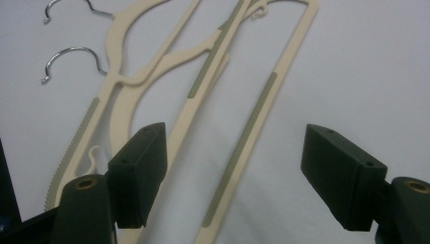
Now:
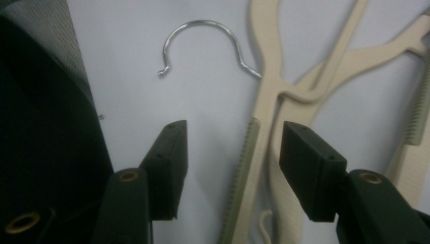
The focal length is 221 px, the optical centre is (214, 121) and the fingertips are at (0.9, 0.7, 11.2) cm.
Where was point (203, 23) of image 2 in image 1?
[76, 49]
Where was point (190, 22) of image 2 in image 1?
[67, 49]
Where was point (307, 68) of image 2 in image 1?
[142, 67]
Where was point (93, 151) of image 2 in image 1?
out of view
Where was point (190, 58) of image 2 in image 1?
[65, 71]
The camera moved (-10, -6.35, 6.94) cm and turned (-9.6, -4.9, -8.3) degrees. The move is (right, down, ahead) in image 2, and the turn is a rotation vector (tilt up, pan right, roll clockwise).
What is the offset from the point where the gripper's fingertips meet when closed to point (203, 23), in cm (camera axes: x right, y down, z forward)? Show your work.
Same point in image 1: (76, 49)
Lens distortion: small
Without the rotation = (76, 49) rotated by (9.6, 4.9, 8.3) degrees = (106, -9)
Disparity in x = 106 - 203 = -97 px
Pixels from centre = 106 - 214 = -108 px
Depth = (focal length * move right - pixels from centre * move ahead) / disparity = (221 * (-10) - (-108) * 6.94) / (-97) = (-2210 - (-749.52)) / (-97) = -1460.48 / (-97) = 15.1 cm
Right of the camera = (x - centre x) * depth / focal length = (203 - 214) * 15.1 / 221 = -0.8 cm
Down from the camera = (y - centre y) * depth / focal length = (23 - 121) * 15.1 / 221 = -6.7 cm
Offset = (right, down, depth) - fingertips = (-0.8, -6.7, 15.1) - (0.9, 0.7, 11.2) = (-1.7, -7.4, 3.9) cm
If I closed now, would that point be between the fingertips? no
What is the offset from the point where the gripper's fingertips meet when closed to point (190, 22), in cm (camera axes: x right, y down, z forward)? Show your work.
Same point in image 1: (67, 49)
Lens distortion: small
Without the rotation = (67, 49) rotated by (9.6, 4.9, 8.3) degrees = (97, -10)
Disparity in x = 97 - 190 = -93 px
Pixels from centre = 97 - 214 = -117 px
Depth = (focal length * move right - pixels from centre * move ahead) / disparity = (221 * (-10) - (-117) * 6.94) / (-93) = (-2210 - (-811.98)) / (-93) = -1398.02 / (-93) = 15.0 cm
Right of the camera = (x - centre x) * depth / focal length = (190 - 214) * 15.0 / 221 = -1.6 cm
Down from the camera = (y - centre y) * depth / focal length = (22 - 121) * 15.0 / 221 = -6.7 cm
Offset = (right, down, depth) - fingertips = (-1.6, -6.7, 15.0) - (0.9, 0.7, 11.2) = (-2.5, -7.4, 3.8) cm
If I closed now, would that point be between the fingertips? no
